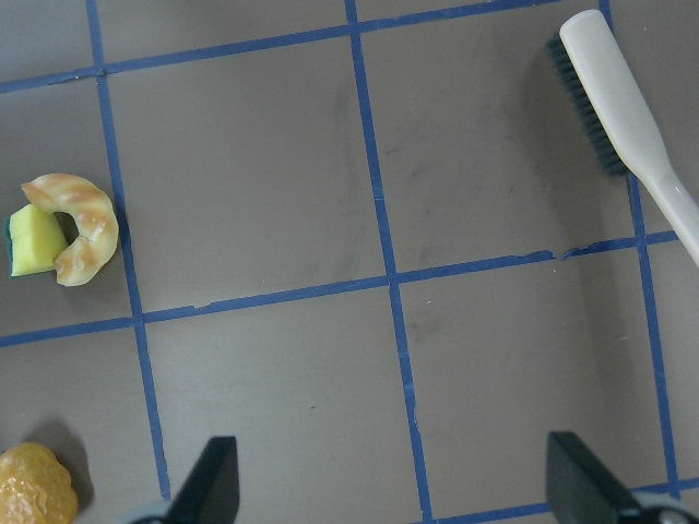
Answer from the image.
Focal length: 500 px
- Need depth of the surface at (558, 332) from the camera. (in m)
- 0.482 m.
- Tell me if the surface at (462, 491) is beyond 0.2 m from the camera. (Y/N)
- Y.
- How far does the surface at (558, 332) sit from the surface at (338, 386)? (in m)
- 0.217 m.
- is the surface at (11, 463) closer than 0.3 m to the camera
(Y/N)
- N.
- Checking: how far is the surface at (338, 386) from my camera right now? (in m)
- 0.484 m.
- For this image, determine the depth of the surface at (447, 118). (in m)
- 0.478 m.
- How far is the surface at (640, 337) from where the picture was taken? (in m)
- 0.482 m.
